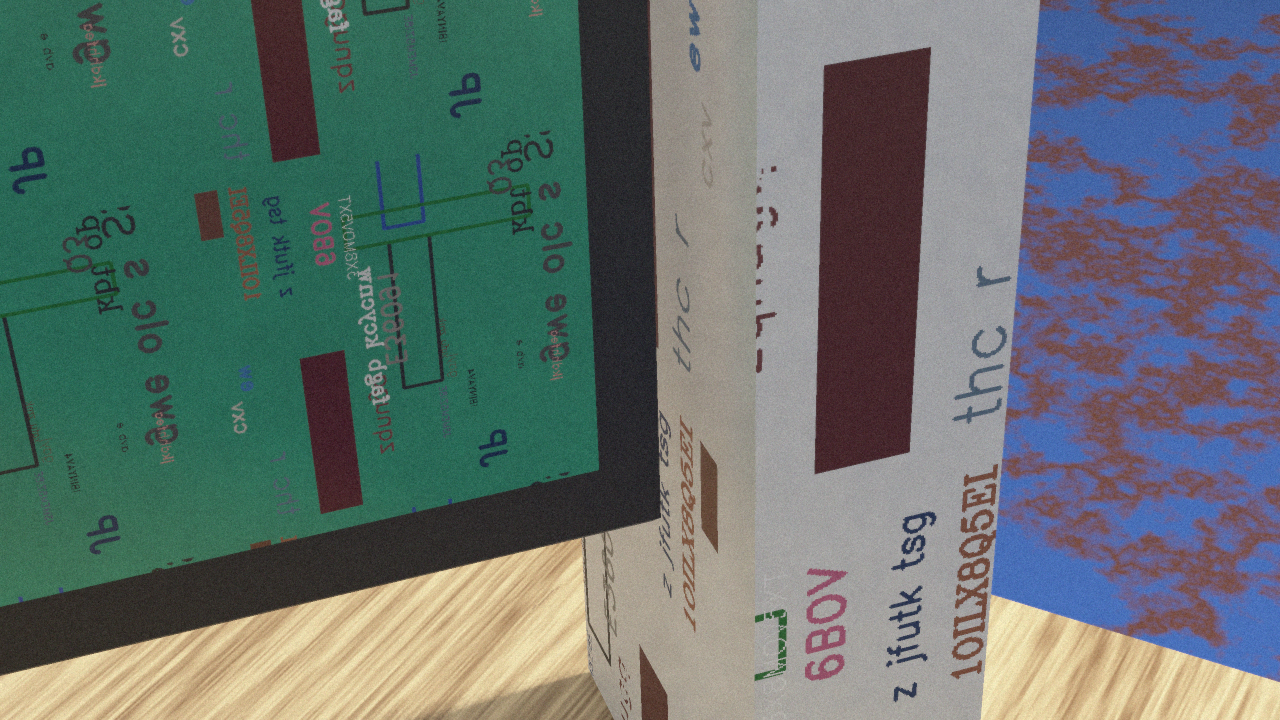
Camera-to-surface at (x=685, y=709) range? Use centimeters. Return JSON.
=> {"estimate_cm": 33.4}
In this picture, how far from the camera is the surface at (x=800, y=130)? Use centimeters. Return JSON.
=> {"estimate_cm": 25.0}
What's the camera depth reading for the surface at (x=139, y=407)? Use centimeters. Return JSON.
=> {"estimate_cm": 25.0}
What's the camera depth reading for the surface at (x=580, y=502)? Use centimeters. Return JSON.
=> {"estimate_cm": 28.2}
